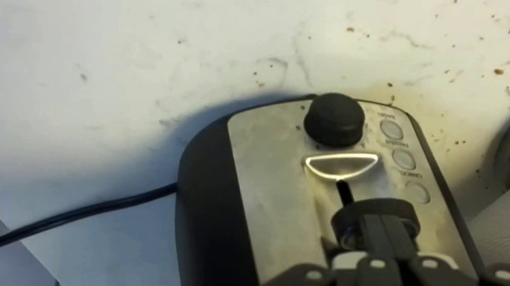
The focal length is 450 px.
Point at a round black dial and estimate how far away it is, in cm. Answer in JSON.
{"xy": [335, 120], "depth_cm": 21.4}
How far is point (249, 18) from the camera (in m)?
0.210
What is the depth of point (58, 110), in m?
0.230
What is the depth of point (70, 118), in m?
0.235
